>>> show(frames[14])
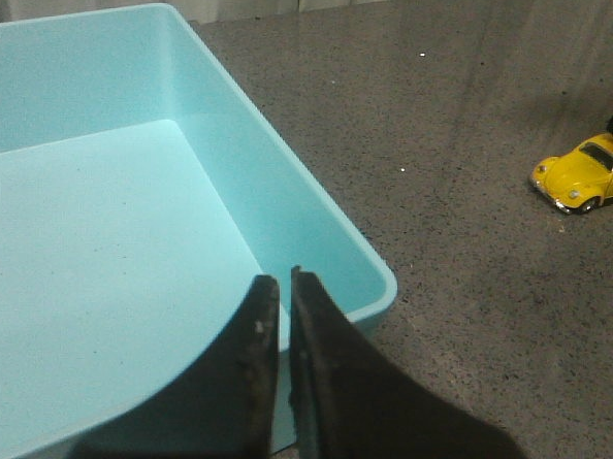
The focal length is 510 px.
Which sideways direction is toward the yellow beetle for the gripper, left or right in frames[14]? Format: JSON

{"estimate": "right"}

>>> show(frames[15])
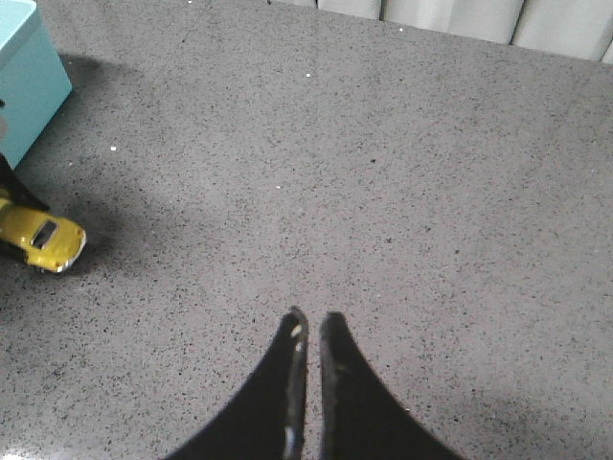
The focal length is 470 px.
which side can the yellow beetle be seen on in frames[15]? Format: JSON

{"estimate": "left"}

